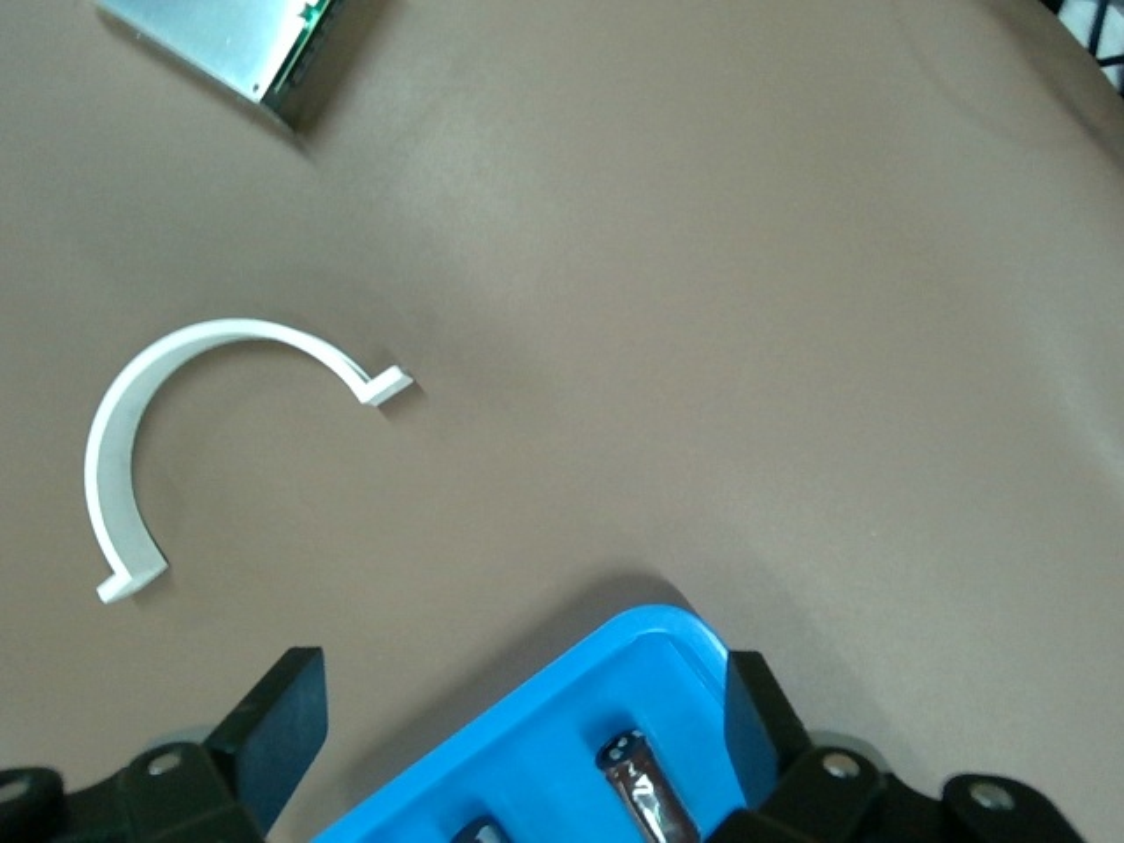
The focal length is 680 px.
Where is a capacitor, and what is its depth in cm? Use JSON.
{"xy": [647, 798], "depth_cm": 34.9}
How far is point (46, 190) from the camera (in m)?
0.369
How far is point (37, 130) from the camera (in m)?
0.368
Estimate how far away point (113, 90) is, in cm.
36.5
